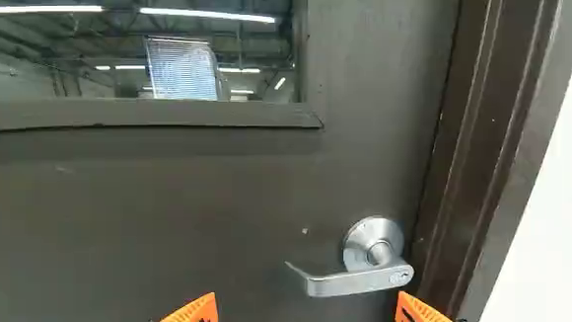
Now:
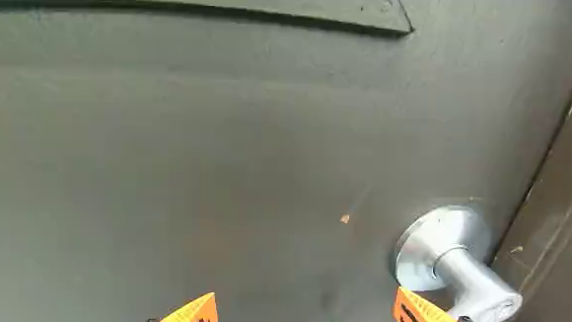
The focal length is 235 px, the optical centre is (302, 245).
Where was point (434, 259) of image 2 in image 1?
[367, 252]
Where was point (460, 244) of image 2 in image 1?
[382, 240]
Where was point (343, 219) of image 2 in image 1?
[303, 231]
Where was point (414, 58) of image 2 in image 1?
[331, 135]
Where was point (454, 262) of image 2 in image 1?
[377, 252]
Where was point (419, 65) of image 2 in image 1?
[335, 138]
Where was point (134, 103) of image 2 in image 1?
[169, 173]
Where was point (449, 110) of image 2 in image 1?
[358, 160]
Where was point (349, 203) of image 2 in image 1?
[306, 220]
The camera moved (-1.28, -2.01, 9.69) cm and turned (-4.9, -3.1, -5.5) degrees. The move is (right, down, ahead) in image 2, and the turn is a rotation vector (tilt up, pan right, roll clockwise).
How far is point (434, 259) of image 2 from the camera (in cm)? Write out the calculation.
Match in image 1: (367, 252)
Lens distortion: small
Corrected for the turn = (367, 252) rotated by (4.9, 3.1, 5.5) degrees = (381, 239)
Parallax in x = 381 - 434 = -53 px
Pixels from centre = 381 - 302 = 79 px
Depth = (focal length * move right - pixels from centre * move ahead) / parallax = (235 * (-1.28) - 79 * 9.69) / (-53) = (-300.8 - 765.51) / (-53) = -1066.31 / (-53) = 20.1 cm
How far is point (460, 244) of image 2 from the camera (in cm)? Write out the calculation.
Match in image 1: (382, 240)
Lens distortion: small
Corrected for the turn = (382, 240) rotated by (4.9, 3.1, 5.5) degrees = (398, 228)
Parallax in x = 398 - 460 = -62 px
Pixels from centre = 398 - 302 = 96 px
Depth = (focal length * move right - pixels from centre * move ahead) / parallax = (235 * (-1.28) - 96 * 9.69) / (-62) = (-300.8 - 930.24) / (-62) = -1231.04 / (-62) = 19.9 cm
